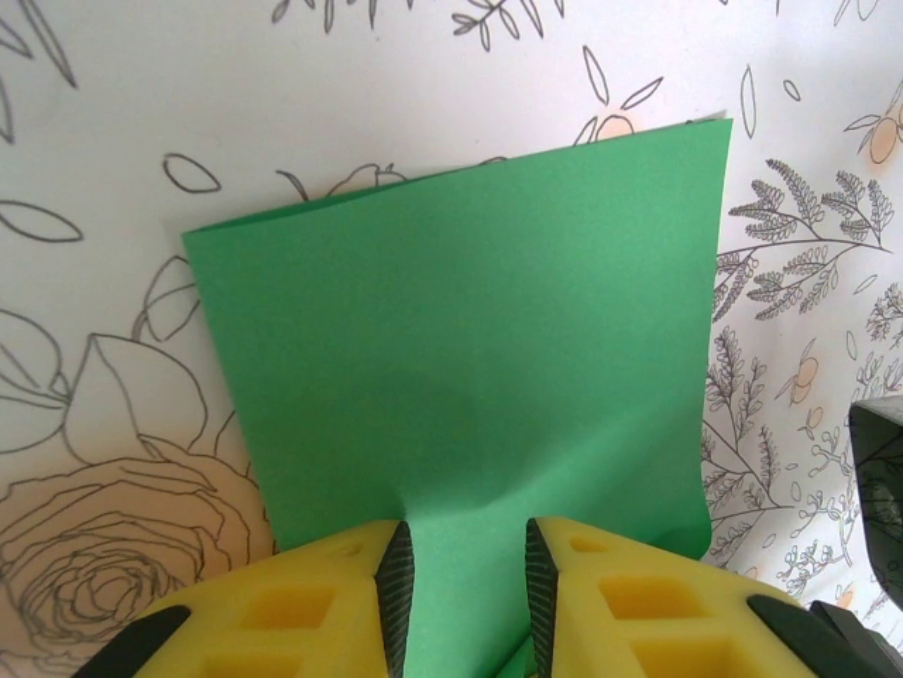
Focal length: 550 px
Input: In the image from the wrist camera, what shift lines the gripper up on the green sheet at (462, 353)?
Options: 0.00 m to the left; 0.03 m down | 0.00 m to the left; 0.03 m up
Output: 0.00 m to the left; 0.03 m up
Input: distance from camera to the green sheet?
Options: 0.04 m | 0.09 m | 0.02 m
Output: 0.09 m
